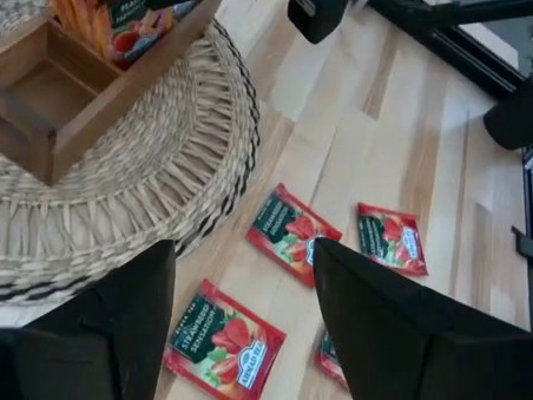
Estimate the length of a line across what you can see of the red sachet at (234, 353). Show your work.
Actual size ≈ 7.3 cm
Edges: (180, 320), (267, 374)
Size in pixels = √((267 - 180)² + (374 - 320)²) = 102 px
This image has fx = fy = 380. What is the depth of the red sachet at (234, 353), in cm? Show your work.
Distance from the camera = focal length × actual size / size in pixels = 380 × 7.3 / 102 = 27.2 cm
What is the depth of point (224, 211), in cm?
31.2
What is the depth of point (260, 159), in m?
0.355
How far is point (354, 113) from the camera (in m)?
0.437
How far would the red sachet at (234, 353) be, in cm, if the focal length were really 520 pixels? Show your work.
Distance from the camera = focal length × actual size / size in pixels = 520 × 7.3 / 102 = 37.2 cm
